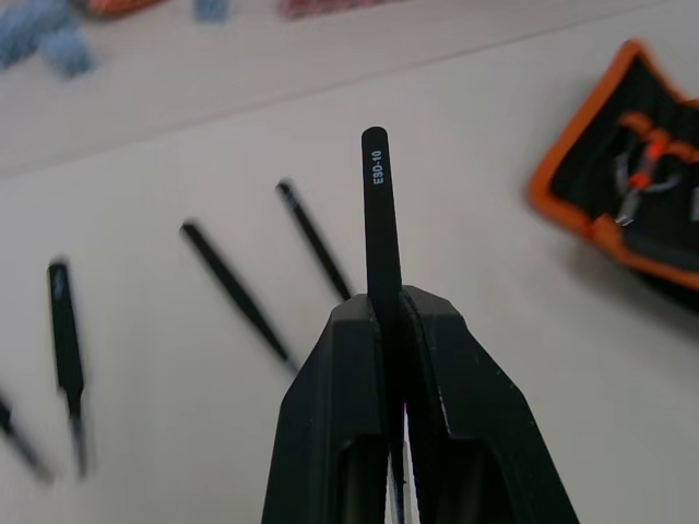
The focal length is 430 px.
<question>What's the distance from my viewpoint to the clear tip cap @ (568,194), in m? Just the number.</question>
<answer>clear tip cap not visible</answer>
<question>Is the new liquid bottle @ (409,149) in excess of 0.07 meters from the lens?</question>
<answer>not in the image</answer>
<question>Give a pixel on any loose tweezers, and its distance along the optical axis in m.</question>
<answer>(235,293), 0.179 meters</answer>
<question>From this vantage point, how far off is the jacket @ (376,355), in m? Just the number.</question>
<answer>not in the image</answer>
